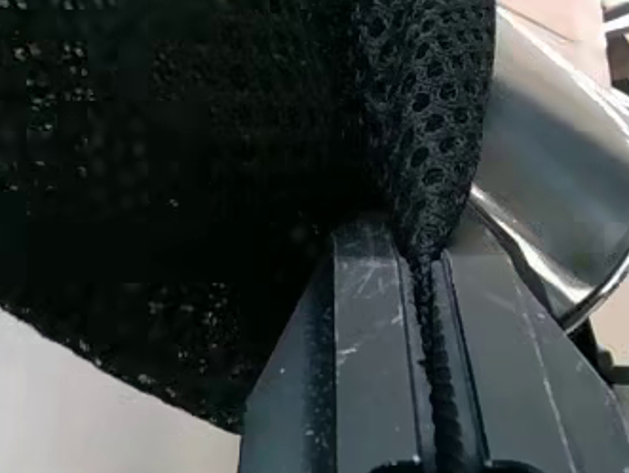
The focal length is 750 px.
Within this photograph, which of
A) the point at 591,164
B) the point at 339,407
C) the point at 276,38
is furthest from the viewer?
the point at 591,164

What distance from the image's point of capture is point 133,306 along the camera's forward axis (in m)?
0.087

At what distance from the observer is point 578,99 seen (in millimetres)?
116

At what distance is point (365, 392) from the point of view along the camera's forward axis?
0.208 feet

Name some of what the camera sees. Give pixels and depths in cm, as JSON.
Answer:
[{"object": "black drawstring pouch", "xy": [8, 21], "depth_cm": 6.7}]

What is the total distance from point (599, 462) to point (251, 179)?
4.8cm

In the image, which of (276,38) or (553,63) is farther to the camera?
(553,63)

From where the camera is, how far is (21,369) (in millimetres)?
172

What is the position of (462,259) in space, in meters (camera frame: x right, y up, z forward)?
(0.015, -0.002, 0.077)

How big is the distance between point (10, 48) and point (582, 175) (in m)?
0.080

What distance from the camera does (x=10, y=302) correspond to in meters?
0.079

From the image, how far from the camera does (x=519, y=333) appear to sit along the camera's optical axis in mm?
69

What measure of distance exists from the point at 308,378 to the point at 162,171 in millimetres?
29

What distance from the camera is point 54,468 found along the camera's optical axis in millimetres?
176

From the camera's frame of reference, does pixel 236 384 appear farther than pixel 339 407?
Yes

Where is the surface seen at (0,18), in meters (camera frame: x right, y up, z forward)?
(-0.028, 0.020, 0.067)

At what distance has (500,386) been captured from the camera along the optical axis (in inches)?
2.53
